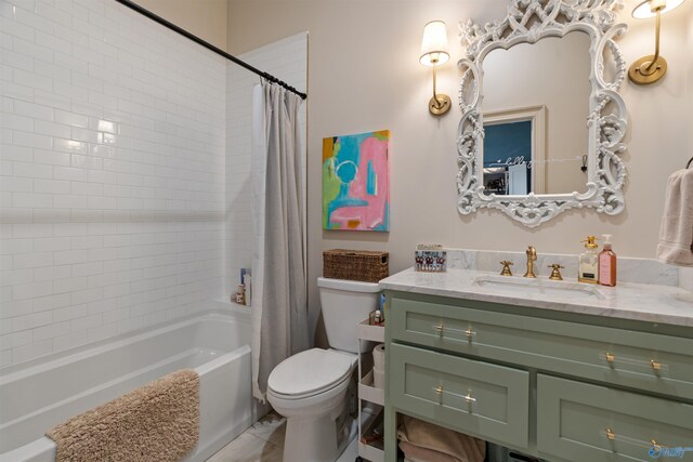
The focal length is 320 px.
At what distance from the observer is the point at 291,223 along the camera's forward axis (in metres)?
1.99

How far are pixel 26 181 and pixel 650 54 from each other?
292 cm

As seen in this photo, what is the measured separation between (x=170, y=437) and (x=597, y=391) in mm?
1641

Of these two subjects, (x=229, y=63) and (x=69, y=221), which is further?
(x=229, y=63)

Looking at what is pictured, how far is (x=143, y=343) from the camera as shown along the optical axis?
204cm

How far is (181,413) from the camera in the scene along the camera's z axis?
1.43m

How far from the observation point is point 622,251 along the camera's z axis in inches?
55.1

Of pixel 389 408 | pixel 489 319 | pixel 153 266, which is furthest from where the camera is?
pixel 153 266

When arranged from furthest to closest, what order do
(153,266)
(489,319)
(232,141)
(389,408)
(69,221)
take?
(232,141)
(153,266)
(69,221)
(389,408)
(489,319)

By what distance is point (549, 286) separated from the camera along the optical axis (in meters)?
1.34

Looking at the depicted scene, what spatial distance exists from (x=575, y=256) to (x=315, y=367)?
1339 mm

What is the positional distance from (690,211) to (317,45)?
2.10 metres

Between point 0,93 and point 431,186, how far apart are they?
215 centimetres

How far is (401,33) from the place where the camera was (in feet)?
6.10

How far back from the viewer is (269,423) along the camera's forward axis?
6.35 ft

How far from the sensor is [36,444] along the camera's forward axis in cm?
106

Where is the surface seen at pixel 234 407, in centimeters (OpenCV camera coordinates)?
(-63, 98, 178)

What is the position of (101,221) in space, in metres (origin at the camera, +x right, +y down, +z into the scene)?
(-1.44, -0.06, 1.88)

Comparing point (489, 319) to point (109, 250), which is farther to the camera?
point (109, 250)

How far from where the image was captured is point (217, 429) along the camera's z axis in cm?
168

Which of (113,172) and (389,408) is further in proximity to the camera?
(113,172)

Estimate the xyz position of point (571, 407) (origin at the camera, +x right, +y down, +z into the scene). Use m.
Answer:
(0.72, 0.57, 1.03)

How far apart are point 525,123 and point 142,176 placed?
2273 millimetres
